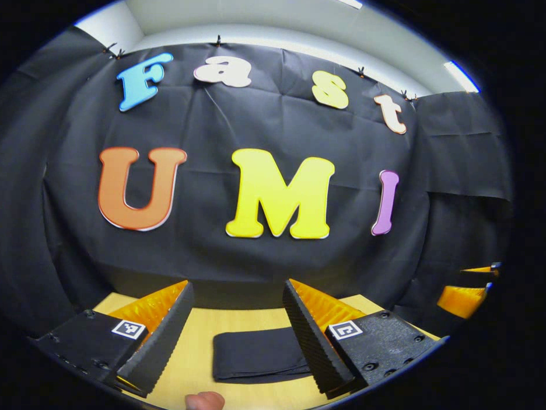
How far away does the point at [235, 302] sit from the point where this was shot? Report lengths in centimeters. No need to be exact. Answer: About 65 centimeters.
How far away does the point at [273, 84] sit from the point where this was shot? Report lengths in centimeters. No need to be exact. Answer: About 64 centimeters.
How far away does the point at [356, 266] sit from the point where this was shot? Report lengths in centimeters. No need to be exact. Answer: About 75 centimeters.
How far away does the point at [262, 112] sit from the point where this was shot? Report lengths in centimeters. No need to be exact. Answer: About 62 centimeters.
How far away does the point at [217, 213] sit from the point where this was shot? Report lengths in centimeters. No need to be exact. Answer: About 60 centimeters.
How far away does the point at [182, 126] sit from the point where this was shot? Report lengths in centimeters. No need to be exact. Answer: About 58 centimeters.
